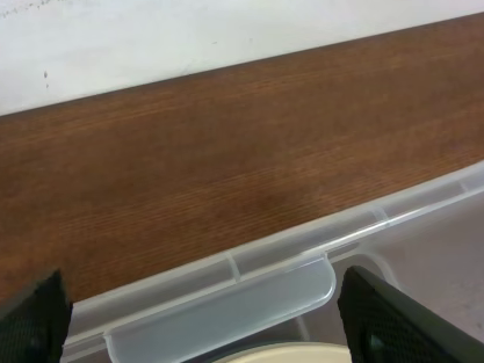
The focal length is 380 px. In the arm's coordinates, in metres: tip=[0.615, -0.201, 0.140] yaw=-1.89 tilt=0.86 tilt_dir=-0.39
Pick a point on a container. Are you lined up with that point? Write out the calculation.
Container: at (467, 239)
Spot straight below the gripper: (185, 302)
Gap right in the picture ≈ 0.195 m
Gap up in the picture ≈ 0.042 m
Picture right, in the arm's axes = (cos(yaw), sin(yaw)) = (cos(-1.89), sin(-1.89)) = (-0.314, -0.949)
Picture up, in the arm's axes = (-sin(yaw), cos(yaw)) = (0.949, -0.314)
Move = gap right · picture right + gap up · picture up = 0.195 · (-0.314, -0.949) + 0.042 · (0.949, -0.314) = (-0.021, -0.198) m
New position = tip + move = (0.615, -0.201) + (-0.021, -0.198) = (0.594, -0.399) m
Distance to move = √((-0.021)² + (-0.198)²) = 0.199 m
Lined up (within 0.02 m)? 0.199 ≥ 0.02, so no
